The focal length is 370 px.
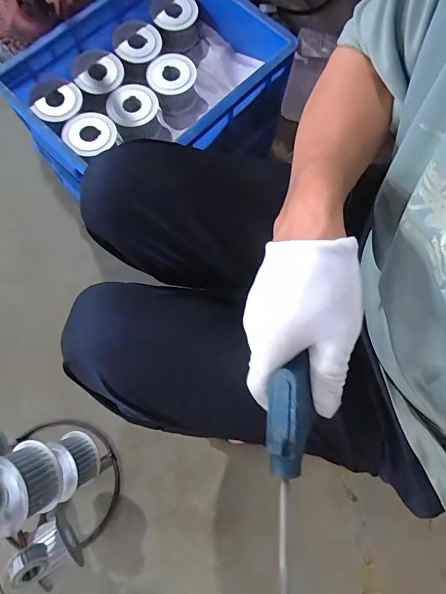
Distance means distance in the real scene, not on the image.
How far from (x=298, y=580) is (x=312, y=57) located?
1107 mm

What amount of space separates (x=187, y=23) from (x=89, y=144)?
29.5 cm

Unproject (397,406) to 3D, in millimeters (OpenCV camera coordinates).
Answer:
(165, 103, 354)

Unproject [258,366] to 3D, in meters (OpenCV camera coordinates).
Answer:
(0.024, 0.046, 0.250)

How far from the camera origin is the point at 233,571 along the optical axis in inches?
25.08

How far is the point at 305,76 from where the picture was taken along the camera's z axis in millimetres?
917

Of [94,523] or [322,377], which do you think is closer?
[322,377]

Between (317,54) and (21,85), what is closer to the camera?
(21,85)

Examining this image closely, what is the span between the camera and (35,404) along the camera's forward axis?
2.391 feet

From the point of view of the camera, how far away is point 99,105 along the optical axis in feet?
2.012

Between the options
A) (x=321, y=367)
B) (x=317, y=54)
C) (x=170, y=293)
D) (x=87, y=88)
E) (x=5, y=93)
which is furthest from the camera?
(x=317, y=54)

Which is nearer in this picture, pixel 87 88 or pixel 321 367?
pixel 321 367

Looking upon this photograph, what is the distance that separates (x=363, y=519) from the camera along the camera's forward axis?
66.7cm

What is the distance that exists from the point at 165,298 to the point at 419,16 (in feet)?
0.974

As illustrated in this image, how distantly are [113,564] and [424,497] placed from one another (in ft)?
1.740

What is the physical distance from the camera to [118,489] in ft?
2.205

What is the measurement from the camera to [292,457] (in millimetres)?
232

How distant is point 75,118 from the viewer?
590mm

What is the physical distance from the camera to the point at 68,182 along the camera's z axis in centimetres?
66.2

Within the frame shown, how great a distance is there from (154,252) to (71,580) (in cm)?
58.4

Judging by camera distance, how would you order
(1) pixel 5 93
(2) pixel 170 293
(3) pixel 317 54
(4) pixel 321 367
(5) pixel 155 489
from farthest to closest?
(3) pixel 317 54
(5) pixel 155 489
(1) pixel 5 93
(2) pixel 170 293
(4) pixel 321 367

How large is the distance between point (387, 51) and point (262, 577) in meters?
0.743

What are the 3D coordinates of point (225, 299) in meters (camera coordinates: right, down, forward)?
(0.002, 0.003, 0.391)
